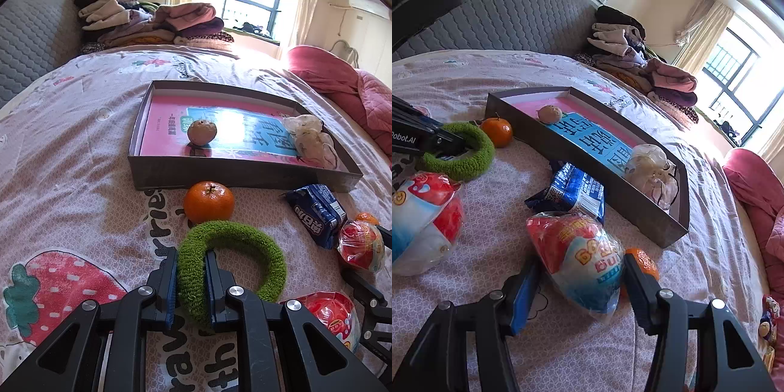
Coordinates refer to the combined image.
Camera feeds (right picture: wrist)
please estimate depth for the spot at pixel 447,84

22.2 cm

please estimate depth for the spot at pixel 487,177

14.3 cm

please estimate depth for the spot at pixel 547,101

32.2 cm

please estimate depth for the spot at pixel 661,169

22.7 cm

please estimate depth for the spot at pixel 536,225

11.3 cm

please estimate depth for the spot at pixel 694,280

17.8 cm

